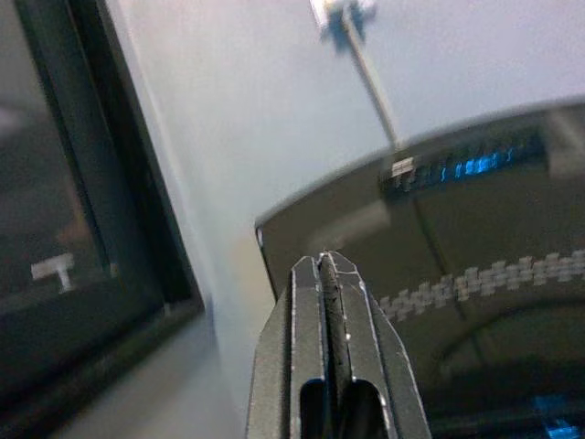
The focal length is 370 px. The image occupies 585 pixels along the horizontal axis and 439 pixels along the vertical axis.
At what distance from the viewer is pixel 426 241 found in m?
0.41

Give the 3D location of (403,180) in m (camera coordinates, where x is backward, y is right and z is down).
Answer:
(-0.424, 0.123, -0.043)

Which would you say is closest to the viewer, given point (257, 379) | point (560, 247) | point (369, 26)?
point (257, 379)

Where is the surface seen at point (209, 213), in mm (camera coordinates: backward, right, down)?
(-679, -156, -9)

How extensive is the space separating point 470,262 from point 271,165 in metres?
0.38

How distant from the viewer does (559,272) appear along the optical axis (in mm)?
379

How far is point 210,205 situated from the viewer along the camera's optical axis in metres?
0.68

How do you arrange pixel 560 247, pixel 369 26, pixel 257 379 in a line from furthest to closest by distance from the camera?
1. pixel 369 26
2. pixel 560 247
3. pixel 257 379

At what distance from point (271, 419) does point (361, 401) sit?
0.054 ft

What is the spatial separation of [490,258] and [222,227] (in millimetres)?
437

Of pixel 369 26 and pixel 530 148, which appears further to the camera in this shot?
pixel 369 26

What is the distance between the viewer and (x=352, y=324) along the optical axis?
0.249ft

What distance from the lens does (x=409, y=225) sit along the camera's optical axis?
1.367 feet

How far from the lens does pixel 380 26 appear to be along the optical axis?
24.15 inches

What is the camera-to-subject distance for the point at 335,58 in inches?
24.70

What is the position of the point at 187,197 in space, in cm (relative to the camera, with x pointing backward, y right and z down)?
(-69.7, -20.1, -4.0)

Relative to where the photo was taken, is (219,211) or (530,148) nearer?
(530,148)

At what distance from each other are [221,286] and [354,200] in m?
0.34

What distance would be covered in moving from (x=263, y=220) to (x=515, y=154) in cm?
29.2

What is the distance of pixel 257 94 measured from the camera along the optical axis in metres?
0.68

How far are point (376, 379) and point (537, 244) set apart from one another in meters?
0.40

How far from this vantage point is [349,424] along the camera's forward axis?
66mm

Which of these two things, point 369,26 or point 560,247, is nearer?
point 560,247
